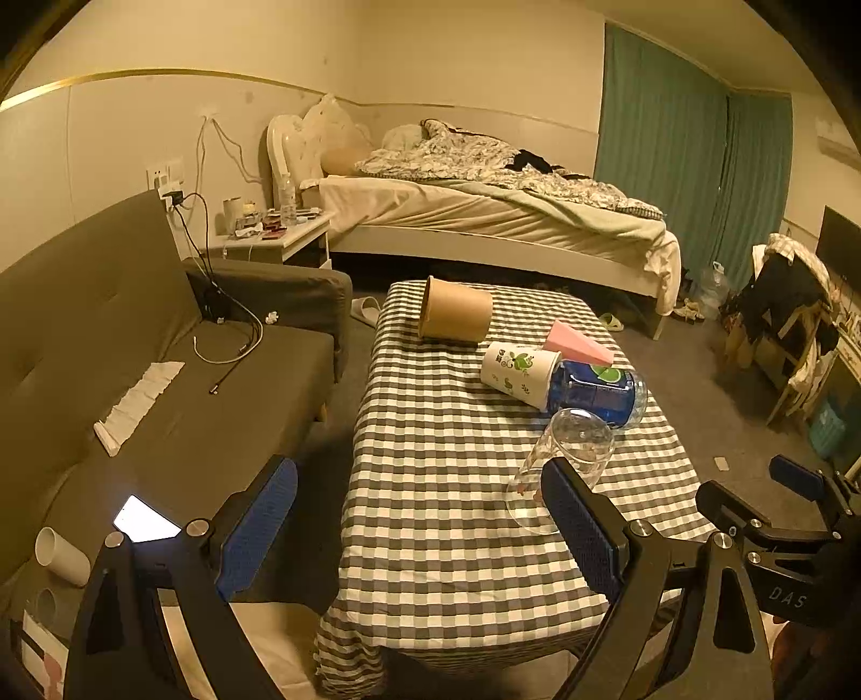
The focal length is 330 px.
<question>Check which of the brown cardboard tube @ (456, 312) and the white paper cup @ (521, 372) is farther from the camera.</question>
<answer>The brown cardboard tube.</answer>
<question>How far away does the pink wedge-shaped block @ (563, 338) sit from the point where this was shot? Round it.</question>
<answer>0.39 m.</answer>
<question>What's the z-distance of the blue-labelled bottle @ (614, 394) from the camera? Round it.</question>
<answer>0.31 m.</answer>
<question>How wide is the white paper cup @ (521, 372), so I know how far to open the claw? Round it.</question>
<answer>0.06 m.</answer>
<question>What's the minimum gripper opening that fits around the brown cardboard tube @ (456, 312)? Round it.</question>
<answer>0.09 m.</answer>
